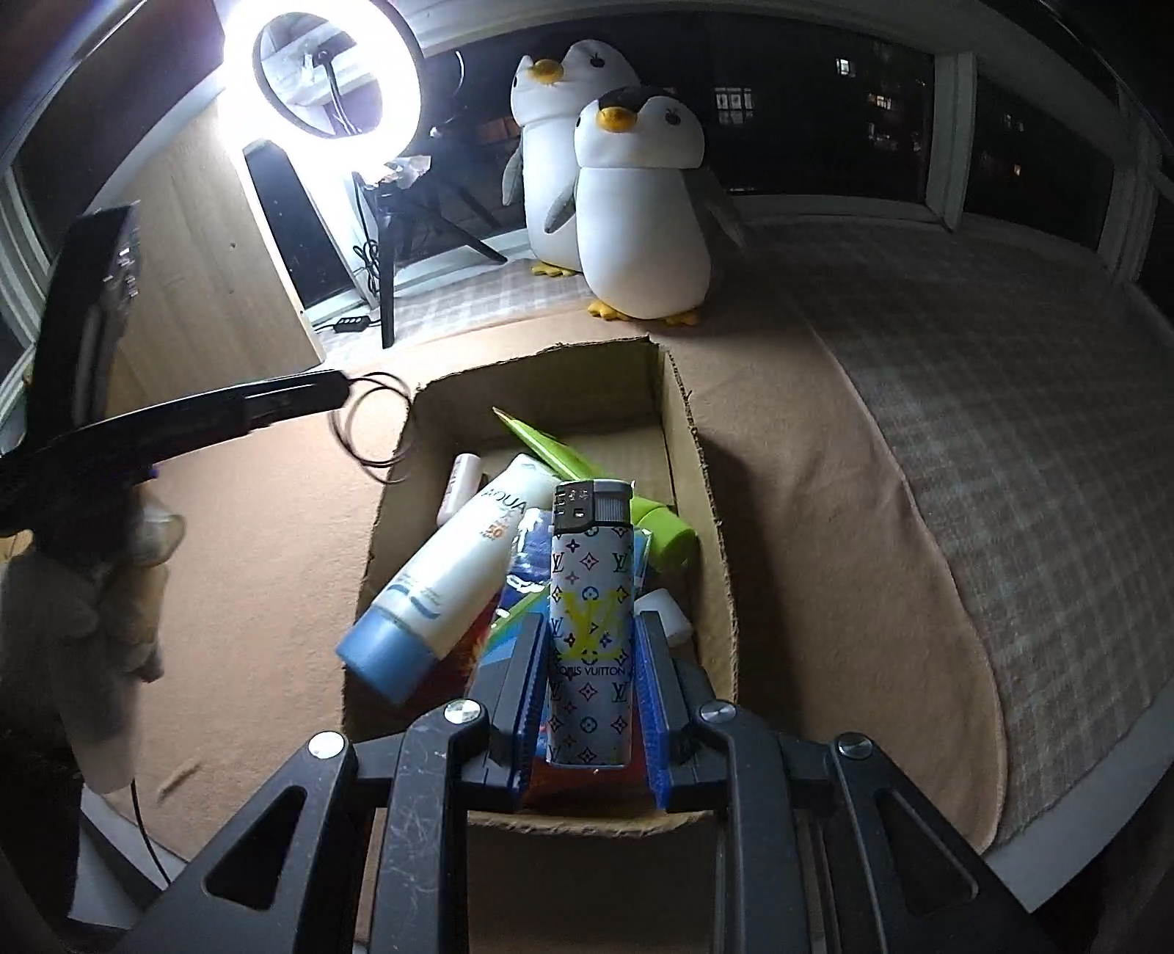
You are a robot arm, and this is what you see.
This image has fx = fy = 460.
<question>is the white patterned lighter seen at 588,730 over 0.89 cm wide
Reply YES or NO.</question>
<answer>YES</answer>
<question>How much distance separates the camera from the white patterned lighter seen at 588,730? I need it in cm.</question>
<answer>The white patterned lighter seen at 588,730 sits about 10.2 cm away.</answer>
